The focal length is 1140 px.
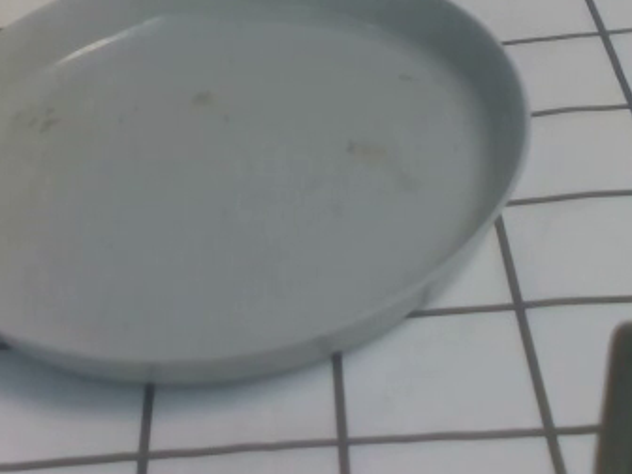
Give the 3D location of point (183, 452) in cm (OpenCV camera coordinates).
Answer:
(-3.3, 5.3, 28.0)

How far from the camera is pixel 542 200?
334 millimetres

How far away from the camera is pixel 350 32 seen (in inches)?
15.71

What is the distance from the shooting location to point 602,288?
1.008 feet

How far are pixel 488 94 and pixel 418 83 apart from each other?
0.027 meters

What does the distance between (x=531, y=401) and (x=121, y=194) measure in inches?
5.56

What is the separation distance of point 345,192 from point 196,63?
0.294ft

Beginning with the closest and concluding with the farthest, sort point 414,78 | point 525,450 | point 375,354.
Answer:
point 525,450 < point 375,354 < point 414,78

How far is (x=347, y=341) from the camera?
0.291 m

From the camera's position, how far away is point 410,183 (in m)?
0.340

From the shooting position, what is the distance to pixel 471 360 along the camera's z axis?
293mm

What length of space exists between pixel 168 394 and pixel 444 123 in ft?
0.416

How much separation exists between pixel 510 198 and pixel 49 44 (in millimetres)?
173

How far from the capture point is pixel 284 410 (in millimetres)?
287

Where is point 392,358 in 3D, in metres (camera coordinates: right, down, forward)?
(0.020, 0.031, 0.296)

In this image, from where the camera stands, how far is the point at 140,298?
0.316 meters

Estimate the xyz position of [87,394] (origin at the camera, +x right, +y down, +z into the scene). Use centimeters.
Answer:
(-6.0, 4.1, 29.6)

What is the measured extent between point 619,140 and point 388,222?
0.079 m

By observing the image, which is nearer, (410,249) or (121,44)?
(410,249)

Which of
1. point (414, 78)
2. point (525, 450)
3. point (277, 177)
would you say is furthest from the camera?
point (414, 78)

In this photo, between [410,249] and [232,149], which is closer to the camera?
[410,249]

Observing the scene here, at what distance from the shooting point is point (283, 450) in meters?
0.278

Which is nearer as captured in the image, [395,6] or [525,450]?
[525,450]
